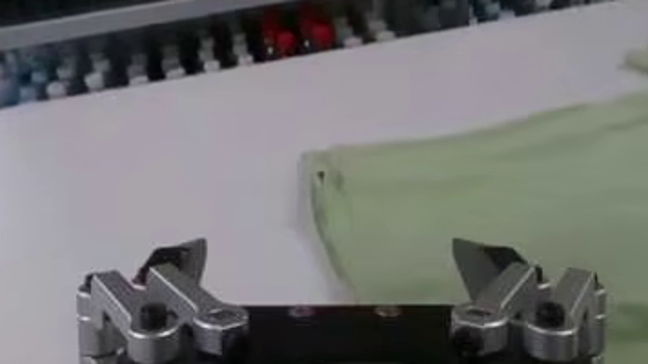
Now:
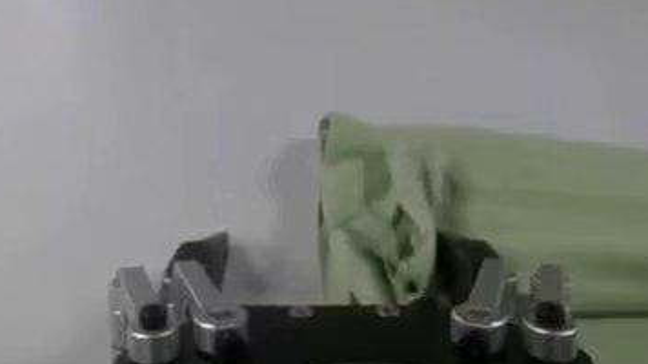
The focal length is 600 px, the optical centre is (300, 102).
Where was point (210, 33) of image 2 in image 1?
[222, 220]
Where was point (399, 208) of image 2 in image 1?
out of view
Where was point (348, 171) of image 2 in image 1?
hidden
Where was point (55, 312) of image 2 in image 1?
out of view
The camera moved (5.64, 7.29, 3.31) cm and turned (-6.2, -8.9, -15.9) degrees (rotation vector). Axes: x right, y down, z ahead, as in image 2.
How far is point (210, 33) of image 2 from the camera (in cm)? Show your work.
Match in image 1: (222, 220)
Lens distortion: small
Without the rotation = (222, 220) rotated by (6.2, 8.9, 15.9) degrees = (295, 141)
Shift in y = 141 - 33 = 108 px
Pixels from centre = 141 - 102 = 39 px
Depth = (focal length * move down - pixels from centre * move ahead) / shift = (600 * 7.29 - 39 * 3.31) / 108 = (4374 - 129.09) / 108 = 4244.91 / 108 = 39.3 cm
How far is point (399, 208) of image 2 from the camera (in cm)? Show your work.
Match in image 1: out of view, so can't triangulate
Estimated depth ~ 23.7 cm
